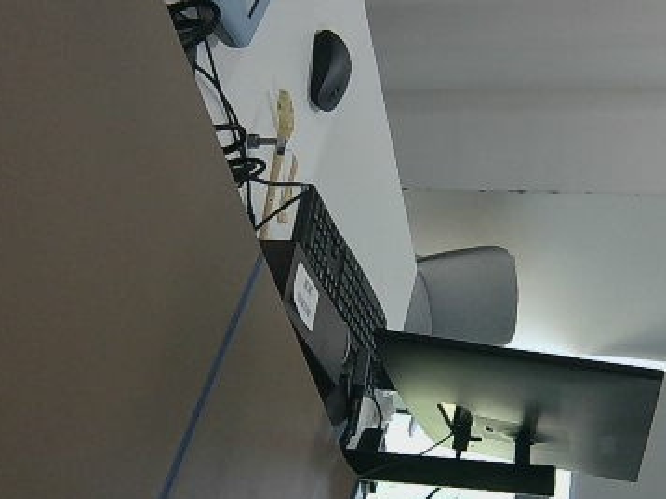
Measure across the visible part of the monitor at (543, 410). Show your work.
True size ~ 31.6 cm
Opposite edges: (395, 388), (651, 426)
Size in pixels = sqrt((651 - 395)**2 + (426 - 388)**2) = 259 px
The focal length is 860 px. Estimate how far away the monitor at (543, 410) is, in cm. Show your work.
Depth = focal length * true size / size in pixels = 860 * 31.6 / 259 = 104.9 cm
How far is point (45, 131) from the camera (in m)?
0.462
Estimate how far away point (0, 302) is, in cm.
43.7
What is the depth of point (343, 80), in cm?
116.0
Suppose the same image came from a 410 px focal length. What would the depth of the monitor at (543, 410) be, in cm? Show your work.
Depth = focal length * true size / size in pixels = 410 * 31.6 / 259 = 50.0 cm
